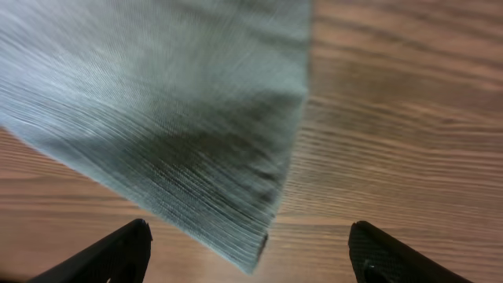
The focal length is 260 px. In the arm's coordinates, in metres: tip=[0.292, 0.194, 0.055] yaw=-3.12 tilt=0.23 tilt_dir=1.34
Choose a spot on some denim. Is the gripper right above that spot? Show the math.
Denim: at (154, 86)
Spot straight below the gripper: (256, 135)
Gap right in the picture ~ -0.052 m
Gap up in the picture ~ 0.028 m
Picture right, in the arm's axes = (cos(yaw), sin(yaw)) = (cos(-3.12), sin(-3.12)) = (-1.000, -0.022)
Picture up, in the arm's axes = (-sin(yaw), cos(yaw)) = (0.022, -1.000)
Move = gap right * picture right + gap up * picture up = -0.052 * (-1.000, -0.022) + 0.028 * (0.022, -1.000) = (0.053, -0.027) m
New position = tip + move = (0.292, 0.194) + (0.053, -0.027) = (0.345, 0.167) m
Distance to move = sqrt(0.053**2 + (-0.027)**2) = 0.059 m
Lined up (within 0.02 m)? 0.059 >= 0.02, so no
